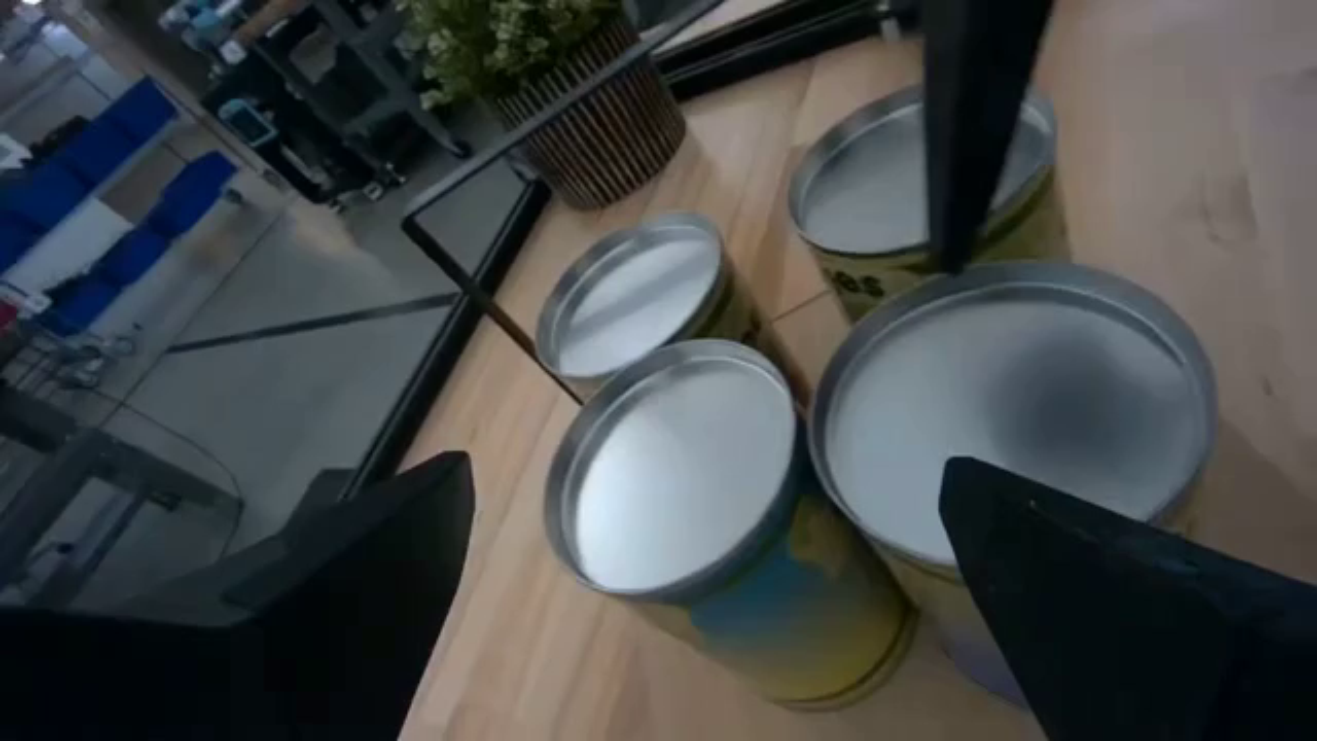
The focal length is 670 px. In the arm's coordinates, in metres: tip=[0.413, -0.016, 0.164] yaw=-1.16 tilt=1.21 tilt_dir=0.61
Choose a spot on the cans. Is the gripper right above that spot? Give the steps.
Cans: at (1009, 402)
Where the gripper would land: (902, 720)
Error right in the image ~ 0.047 m
Error up in the image ~ 0.016 m
Image right, in the arm's axes = (cos(yaw), sin(yaw)) = (cos(-1.16), sin(-1.16)) = (0.399, -0.917)
Image up, in the arm's axes = (-sin(yaw), cos(yaw)) = (0.917, 0.399)
Move = error right * image right + error up * image up = 0.047 * (0.399, -0.917) + 0.016 * (0.917, 0.399) = (0.033, -0.037) m
Target = tip + move = (0.413, -0.016) + (0.033, -0.037) = (0.446, -0.053) m
Distance to move = sqrt(0.033**2 + (-0.037)**2) = 0.050 m
Lined up (within 0.02 m)? 0.050 >= 0.02, so no
